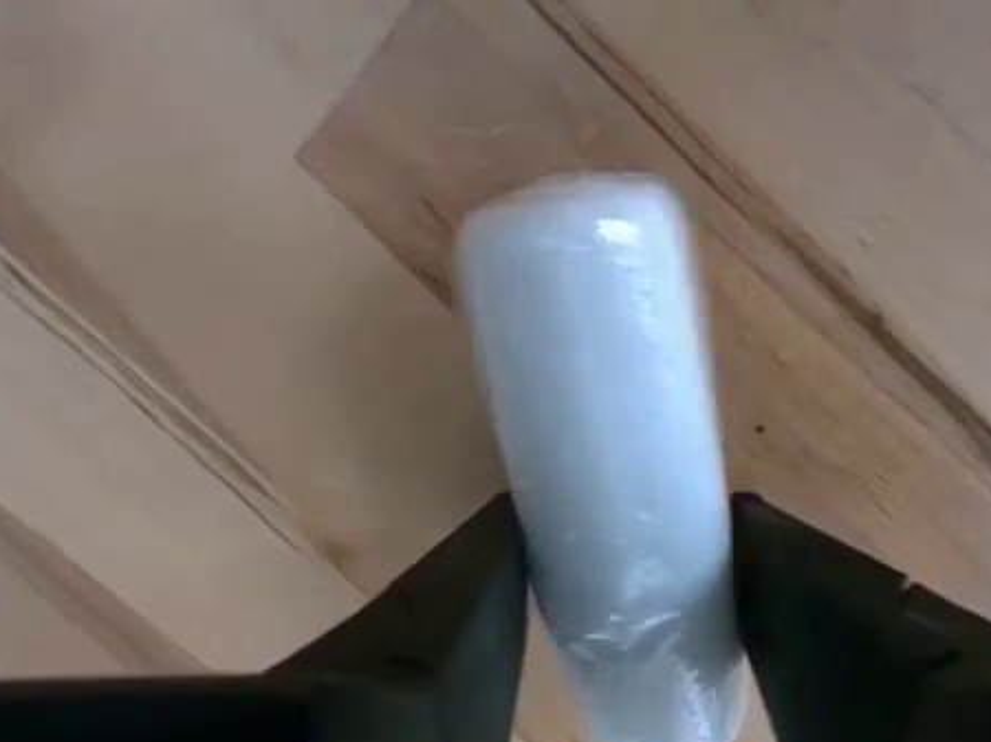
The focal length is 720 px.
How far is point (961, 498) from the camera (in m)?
0.102
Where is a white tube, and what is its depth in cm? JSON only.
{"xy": [580, 274], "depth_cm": 7.9}
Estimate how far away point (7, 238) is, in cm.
10.8
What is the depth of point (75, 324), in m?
0.112
